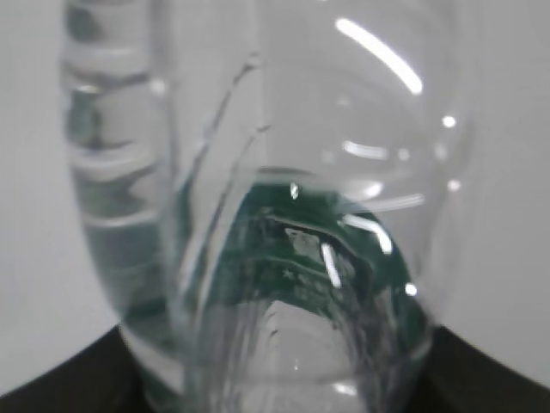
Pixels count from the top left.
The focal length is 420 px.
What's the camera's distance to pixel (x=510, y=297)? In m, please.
roughly 0.325 m
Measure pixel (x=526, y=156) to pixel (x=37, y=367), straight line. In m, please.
roughly 0.387 m
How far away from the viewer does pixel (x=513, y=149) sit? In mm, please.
roughly 332 mm
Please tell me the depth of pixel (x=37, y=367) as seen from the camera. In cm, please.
roughly 28.4 cm
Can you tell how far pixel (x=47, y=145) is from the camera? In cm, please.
roughly 28.7 cm
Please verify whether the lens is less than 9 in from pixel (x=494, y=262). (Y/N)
N
